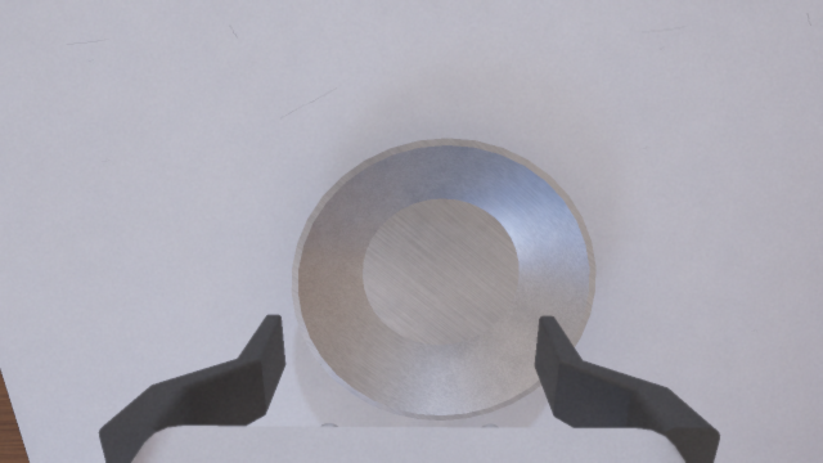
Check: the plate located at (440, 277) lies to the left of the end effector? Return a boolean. false
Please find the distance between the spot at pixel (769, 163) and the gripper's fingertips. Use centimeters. 20.2 centimeters
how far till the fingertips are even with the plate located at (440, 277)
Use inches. 3.4 inches
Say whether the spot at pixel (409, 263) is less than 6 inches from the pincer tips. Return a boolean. true
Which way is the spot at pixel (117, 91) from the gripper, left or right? left
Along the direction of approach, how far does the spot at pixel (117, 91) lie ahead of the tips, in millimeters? 93 millimeters
